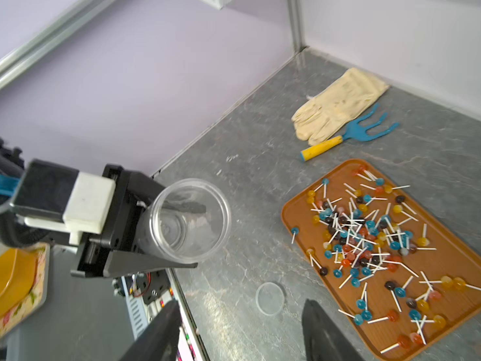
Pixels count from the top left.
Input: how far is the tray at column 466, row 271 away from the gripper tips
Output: About 44.6 cm
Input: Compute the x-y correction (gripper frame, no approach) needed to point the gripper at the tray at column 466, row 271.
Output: Right by 35.9 cm; down by 17.5 cm
